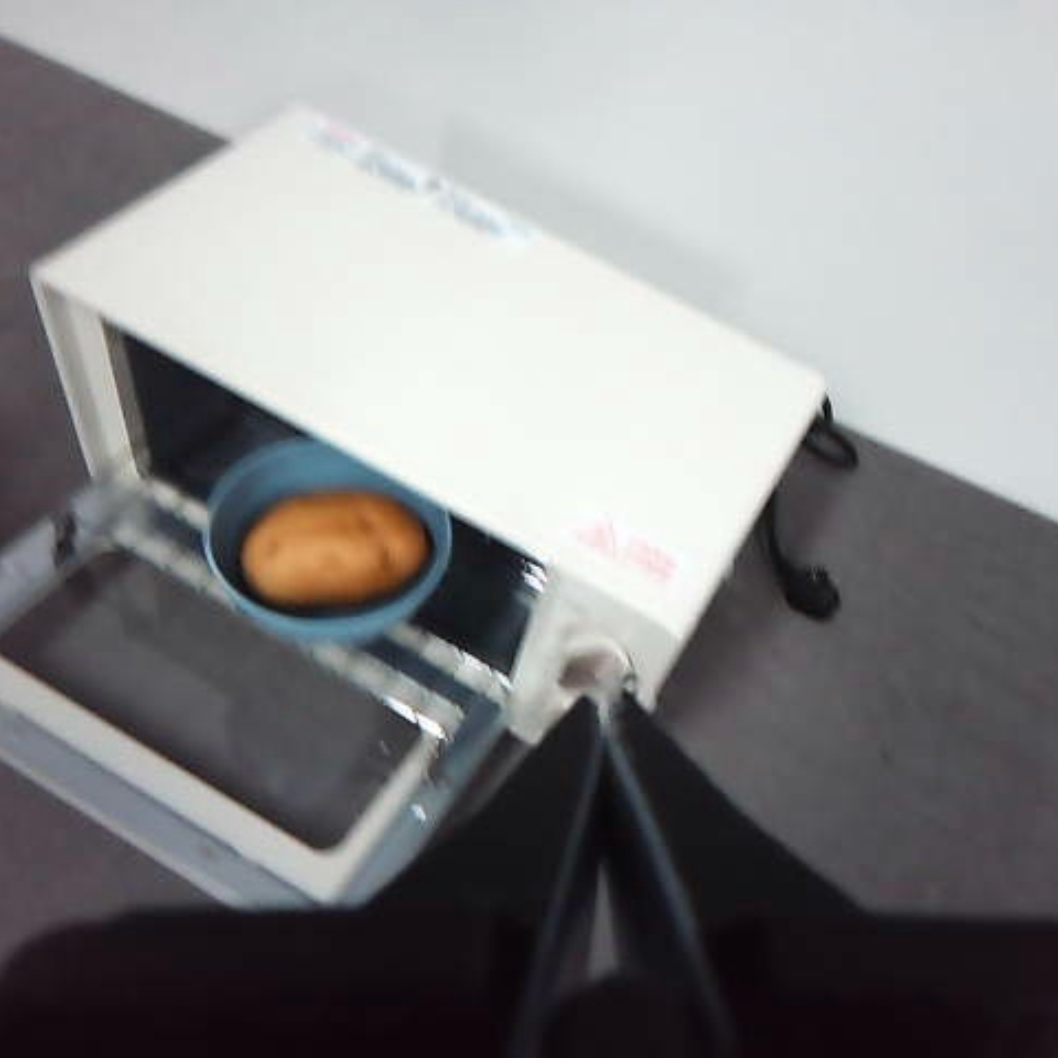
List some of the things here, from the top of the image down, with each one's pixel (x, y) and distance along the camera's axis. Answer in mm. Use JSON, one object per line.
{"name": "blue bowl", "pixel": [274, 472], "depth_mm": 517}
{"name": "brown bread roll", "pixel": [331, 547], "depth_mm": 503}

